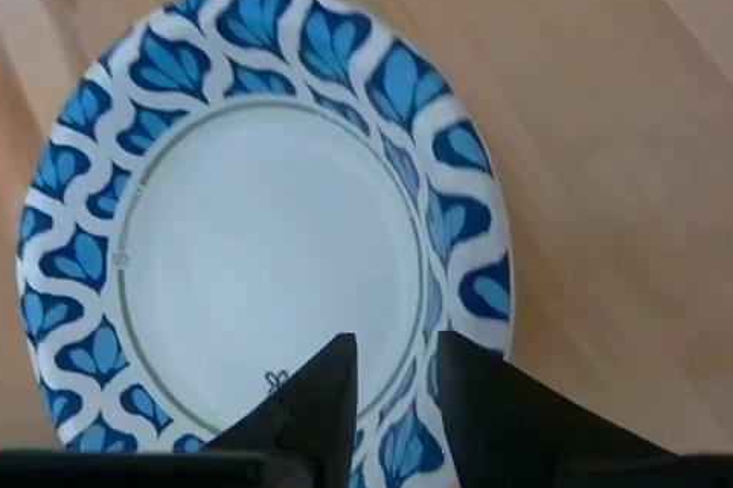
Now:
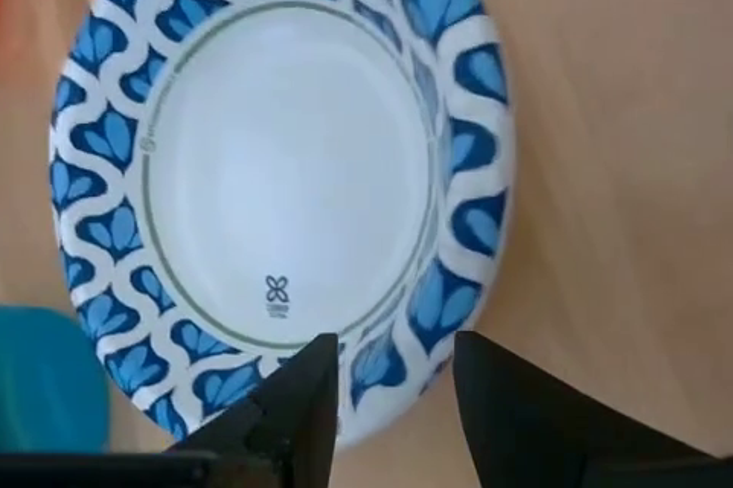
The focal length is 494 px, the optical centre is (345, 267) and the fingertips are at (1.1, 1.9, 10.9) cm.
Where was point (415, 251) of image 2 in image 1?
[417, 325]
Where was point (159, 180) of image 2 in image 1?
[136, 293]
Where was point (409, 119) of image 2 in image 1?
[388, 199]
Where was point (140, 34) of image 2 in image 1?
[103, 153]
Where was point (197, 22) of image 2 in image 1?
[158, 134]
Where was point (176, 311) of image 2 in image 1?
[174, 427]
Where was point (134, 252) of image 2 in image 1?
[121, 372]
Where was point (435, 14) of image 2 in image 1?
[405, 99]
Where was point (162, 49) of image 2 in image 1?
[126, 165]
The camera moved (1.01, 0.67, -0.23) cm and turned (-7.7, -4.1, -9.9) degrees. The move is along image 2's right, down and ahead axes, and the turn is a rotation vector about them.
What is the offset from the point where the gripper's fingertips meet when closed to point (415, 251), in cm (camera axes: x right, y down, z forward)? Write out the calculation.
Match in image 1: (417, 325)
Lens distortion: small
Corrected for the turn = (417, 325) rotated by (7.7, 4.1, 9.9) degrees = (447, 274)
Shift in x = 447 - 415 = 32 px
Pixels from centre = 447 - 345 = 102 px
Depth = (focal length * move right - pixels from centre * move ahead) / shift = (494 * 1.01 - 102 * (-0.23)) / 32 = (498.94 - (-23.46)) / 32 = 522.4 / 32 = 16.3 cm
Right of the camera = (x - centre x) * depth / focal length = (415 - 345) * 16.3 / 494 = 2.3 cm
Down from the camera = (y - centre y) * depth / focal length = (251 - 267) * 16.3 / 494 = -0.5 cm
From the fingertips = (right, down, depth) - fingertips = (2.3, -0.5, 16.3) - (1.1, 1.9, 10.9) = (1.2, -2.4, 5.4) cm
Between the fingers? no
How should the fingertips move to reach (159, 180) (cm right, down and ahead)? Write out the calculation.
Match in image 1: (136, 293)
Lens distortion: small
Corrected for the turn = (136, 293) rotated by (7.7, 4.1, 9.9) degrees = (180, 194)
Shift in x = 180 - 159 = 21 px
Pixels from centre = 180 - 345 = -165 px
Depth = (focal length * move right - pixels from centre * move ahead) / shift = (494 * 1.01 - (-165) * (-0.23)) / 21 = (498.94 - 37.95) / 21 = 460.99 / 21 = 22.0 cm
Right of the camera = (x - centre x) * depth / focal length = (159 - 345) * 22.0 / 494 = -8.3 cm
Down from the camera = (y - centre y) * depth / focal length = (180 - 267) * 22.0 / 494 = -3.9 cm
From the fingertips = (right, down, depth) - fingertips = (-8.3, -3.9, 22.0) - (1.1, 1.9, 10.9) = (-9.4, -5.8, 11.1) cm
Between the fingers? no
